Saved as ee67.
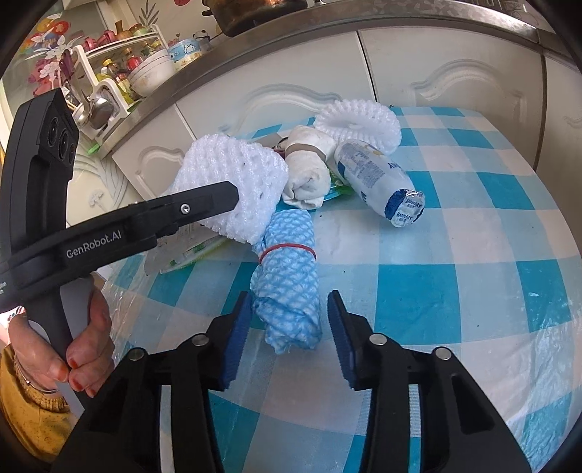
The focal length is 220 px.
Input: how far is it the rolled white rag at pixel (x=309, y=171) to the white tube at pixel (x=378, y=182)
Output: Between the rolled white rag at pixel (x=309, y=171) and the white tube at pixel (x=378, y=182), the distance is 54mm.
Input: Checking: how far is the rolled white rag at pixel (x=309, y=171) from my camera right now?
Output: Looking through the camera, the rolled white rag at pixel (x=309, y=171) is about 170mm away.
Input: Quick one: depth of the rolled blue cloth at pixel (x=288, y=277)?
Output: Measured from the camera, the rolled blue cloth at pixel (x=288, y=277) is 119mm away.
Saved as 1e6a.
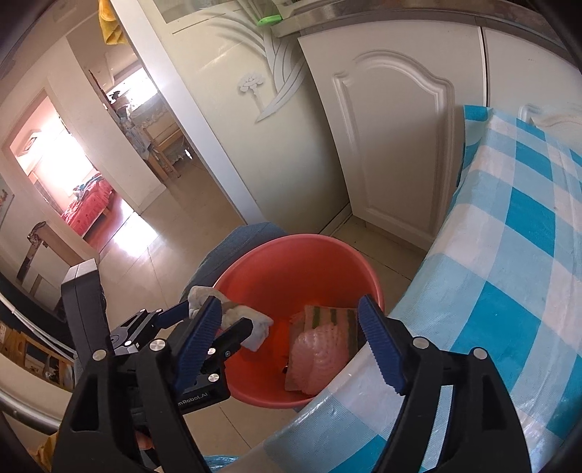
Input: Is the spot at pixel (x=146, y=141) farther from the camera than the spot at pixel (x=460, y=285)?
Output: Yes.
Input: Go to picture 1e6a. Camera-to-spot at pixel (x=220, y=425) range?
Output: The camera sees the spot at pixel (x=220, y=425) at a depth of 568mm.
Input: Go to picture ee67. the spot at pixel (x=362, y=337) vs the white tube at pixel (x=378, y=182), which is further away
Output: Comparing the white tube at pixel (x=378, y=182) and the spot at pixel (x=362, y=337), the more distant object is the white tube at pixel (x=378, y=182).
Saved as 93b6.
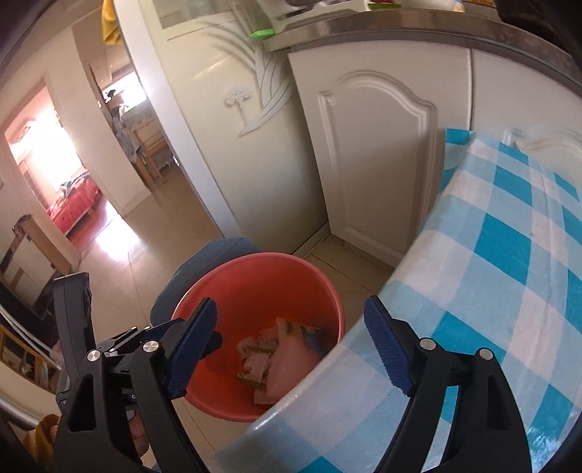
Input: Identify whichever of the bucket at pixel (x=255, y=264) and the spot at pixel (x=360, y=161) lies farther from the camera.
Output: Of the bucket at pixel (x=255, y=264) and the spot at pixel (x=360, y=161), the more distant from the viewpoint is the spot at pixel (x=360, y=161).
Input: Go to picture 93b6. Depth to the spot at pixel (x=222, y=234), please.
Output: The camera sees the spot at pixel (x=222, y=234) at a depth of 598mm.
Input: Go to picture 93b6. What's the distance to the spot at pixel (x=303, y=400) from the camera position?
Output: Seen from the camera, the spot at pixel (x=303, y=400) lies at a depth of 102mm.
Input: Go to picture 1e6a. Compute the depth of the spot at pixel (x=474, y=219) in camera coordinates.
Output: The z-distance from the camera to the spot at pixel (x=474, y=219) is 127mm.
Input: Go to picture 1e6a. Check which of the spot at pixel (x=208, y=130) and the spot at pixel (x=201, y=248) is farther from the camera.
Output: Depth comparison of the spot at pixel (x=208, y=130) and the spot at pixel (x=201, y=248): the farther is the spot at pixel (x=201, y=248).
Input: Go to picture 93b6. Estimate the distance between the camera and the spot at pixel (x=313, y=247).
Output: From where the picture was taken, the spot at pixel (x=313, y=247) is about 921mm away.
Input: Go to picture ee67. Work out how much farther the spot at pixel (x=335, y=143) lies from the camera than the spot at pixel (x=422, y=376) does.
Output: The range offset of the spot at pixel (x=335, y=143) beyond the spot at pixel (x=422, y=376) is 150mm.
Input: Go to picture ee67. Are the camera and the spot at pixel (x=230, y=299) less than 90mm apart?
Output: No.
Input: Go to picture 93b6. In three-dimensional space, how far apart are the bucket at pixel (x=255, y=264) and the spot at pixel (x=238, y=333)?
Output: A string stretched from the bucket at pixel (x=255, y=264) to the spot at pixel (x=238, y=333) would measure 152mm.
